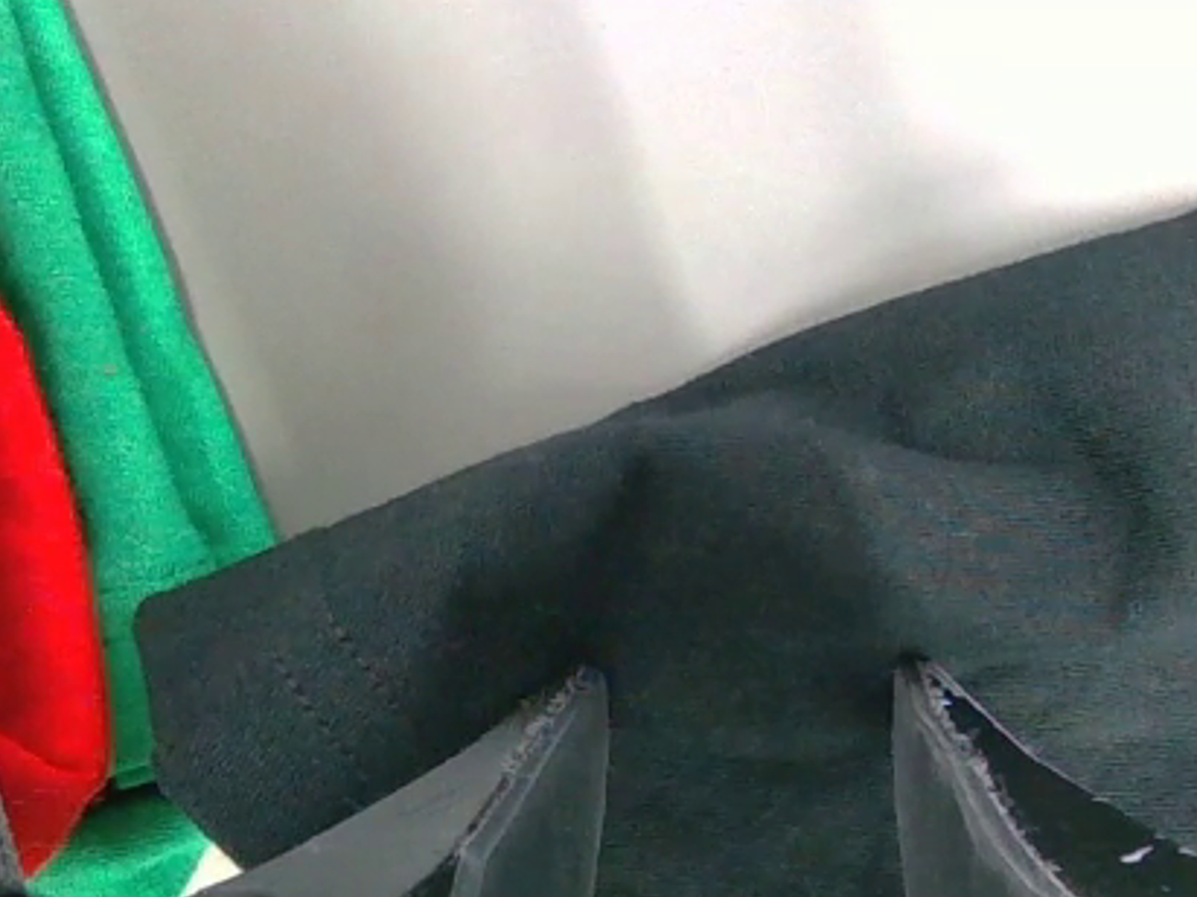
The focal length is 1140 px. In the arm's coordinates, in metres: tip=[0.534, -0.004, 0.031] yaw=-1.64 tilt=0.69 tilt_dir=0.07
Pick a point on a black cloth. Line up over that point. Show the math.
Black cloth: pixel (1189, 487)
Spot straight below the gripper: (744, 692)
Error right in the picture ≈ 0.052 m
Error up in the picture ≈ 0.029 m
Picture right, in the arm's axes = (cos(yaw), sin(yaw)) = (cos(-1.64), sin(-1.64)) = (-0.069, -0.998)
Picture up, in the arm's axes = (-sin(yaw), cos(yaw)) = (0.998, -0.069)
Move = error right × picture right + error up × picture up = 0.052 × (-0.069, -0.998) + 0.029 × (0.998, -0.069) = (0.025, -0.054) m
New position = tip + move = (0.534, -0.004) + (0.025, -0.054) = (0.559, -0.058) m
Length of the move = √(0.025² + (-0.054)²) = 0.060 m
Already lined up (within 0.02 m)? 0.060 ≥ 0.02, so no
